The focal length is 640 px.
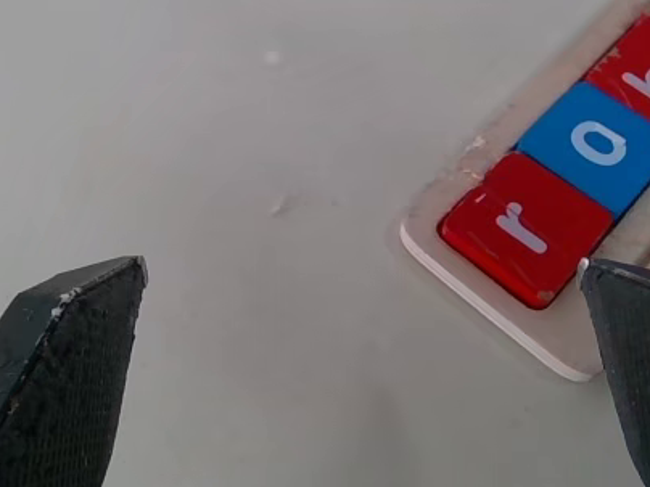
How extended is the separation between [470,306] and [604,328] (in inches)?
2.27

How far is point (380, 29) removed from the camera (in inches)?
7.59

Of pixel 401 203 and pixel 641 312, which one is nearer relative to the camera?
pixel 641 312

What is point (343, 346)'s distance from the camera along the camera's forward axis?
0.491 ft

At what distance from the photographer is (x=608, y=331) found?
0.10 metres

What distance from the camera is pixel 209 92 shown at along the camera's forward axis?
0.588ft

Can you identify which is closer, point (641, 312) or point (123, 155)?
point (641, 312)

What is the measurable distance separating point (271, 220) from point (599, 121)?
9.3 cm

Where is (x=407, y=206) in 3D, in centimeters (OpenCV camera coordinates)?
(2.2, -1.0, 16.7)

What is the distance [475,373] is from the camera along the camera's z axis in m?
0.15

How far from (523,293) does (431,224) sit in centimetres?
2.8

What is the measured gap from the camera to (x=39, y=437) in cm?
6.5

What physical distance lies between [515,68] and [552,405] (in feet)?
0.33

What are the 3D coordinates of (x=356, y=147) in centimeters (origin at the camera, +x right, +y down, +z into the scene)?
(0.8, -2.7, 17.5)

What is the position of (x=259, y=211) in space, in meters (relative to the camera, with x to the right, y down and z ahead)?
(-0.017, -0.008, 0.165)

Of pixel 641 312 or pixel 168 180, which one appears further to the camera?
pixel 168 180

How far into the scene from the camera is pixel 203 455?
0.14 metres

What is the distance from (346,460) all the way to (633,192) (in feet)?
0.33

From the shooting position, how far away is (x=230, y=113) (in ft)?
0.58

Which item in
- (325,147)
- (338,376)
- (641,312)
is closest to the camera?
(641,312)

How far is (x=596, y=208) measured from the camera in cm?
16.1

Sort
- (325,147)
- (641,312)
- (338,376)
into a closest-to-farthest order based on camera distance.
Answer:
(641,312) < (338,376) < (325,147)

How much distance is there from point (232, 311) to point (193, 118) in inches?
2.30
